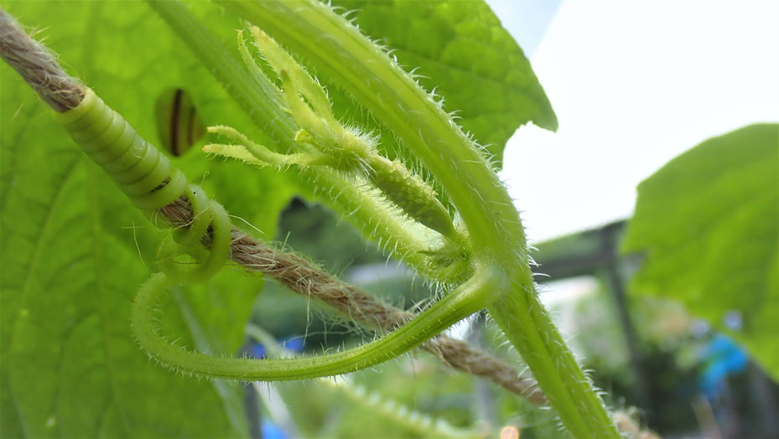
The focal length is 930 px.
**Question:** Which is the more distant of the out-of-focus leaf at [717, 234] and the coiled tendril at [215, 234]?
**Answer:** out-of-focus leaf

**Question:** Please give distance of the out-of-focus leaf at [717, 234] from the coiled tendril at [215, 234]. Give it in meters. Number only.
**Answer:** 0.178

